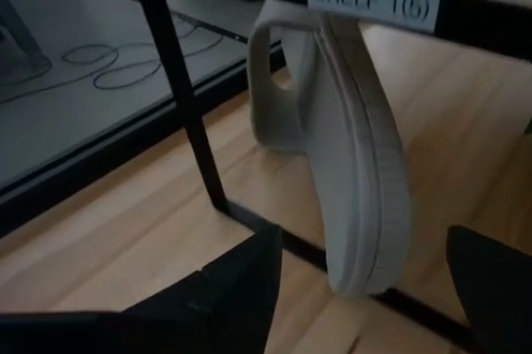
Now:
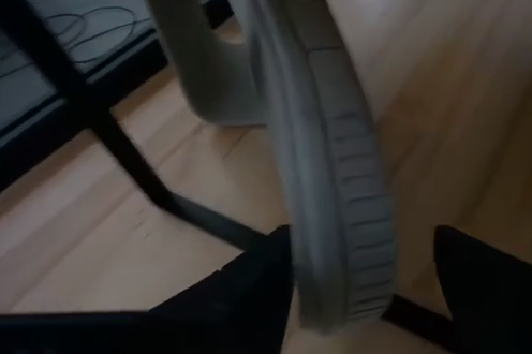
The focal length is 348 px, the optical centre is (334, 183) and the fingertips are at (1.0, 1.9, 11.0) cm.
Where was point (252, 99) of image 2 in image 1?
[297, 132]
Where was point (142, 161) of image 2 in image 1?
[214, 166]
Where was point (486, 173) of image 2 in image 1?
[476, 207]
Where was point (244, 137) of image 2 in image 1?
[288, 162]
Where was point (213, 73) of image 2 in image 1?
[274, 109]
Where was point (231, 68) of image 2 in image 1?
[282, 107]
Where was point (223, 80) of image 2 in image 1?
[276, 116]
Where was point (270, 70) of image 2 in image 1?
[333, 110]
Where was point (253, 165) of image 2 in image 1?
[294, 184]
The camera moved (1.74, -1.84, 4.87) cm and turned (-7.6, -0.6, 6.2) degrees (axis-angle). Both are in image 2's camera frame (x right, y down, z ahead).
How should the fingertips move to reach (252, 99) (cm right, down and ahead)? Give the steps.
In image 1: (297, 132)
Lens distortion: small
Corrected for the turn = (297, 132) rotated by (7.6, 0.6, -6.2) degrees = (292, 88)
Parallax in x = 292 − 252 = 40 px
Pixels from centre = 292 − 334 = -42 px
Depth = (focal length × move right − pixels from centre × move ahead) / parallax = (348 × 1.74 − (-42) × 4.87) / 40 = (605.52 − (-204.54)) / 40 = 810.06 / 40 = 20.3 cm
Right of the camera = (x − centre x) × depth / focal length = (252 − 334) × 20.3 / 348 = -4.8 cm
Down from the camera = (y − centre y) × depth / focal length = (99 − 183) × 20.3 / 348 = -4.9 cm
Offset = (right, down, depth) − fingertips = (-4.8, -4.9, 20.3) − (1.0, 1.9, 11.0) = (-5.8, -6.8, 9.3) cm
If I closed now, would that point be between the fingertips? no
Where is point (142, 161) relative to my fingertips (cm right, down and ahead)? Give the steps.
In image 1: (214, 166)
Lens distortion: small
Corrected for the turn = (214, 166) rotated by (7.6, 0.6, -6.2) degrees = (213, 132)
Parallax in x = 213 − 142 = 71 px
Pixels from centre = 213 − 334 = -121 px
Depth = (focal length × move right − pixels from centre × move ahead) / parallax = (348 × 1.74 − (-121) × 4.87) / 71 = (605.52 − (-589.27)) / 71 = 1194.79 / 71 = 16.8 cm
Right of the camera = (x − centre x) × depth / focal length = (142 − 334) × 16.8 / 348 = -9.3 cm
Down from the camera = (y − centre y) × depth / focal length = (161 − 183) × 16.8 / 348 = -1.1 cm
Offset = (right, down, depth) − fingertips = (-9.3, -1.1, 16.8) − (1.0, 1.9, 11.0) = (-10.3, -3.0, 5.8) cm
If I closed now, would that point be between the fingertips? no
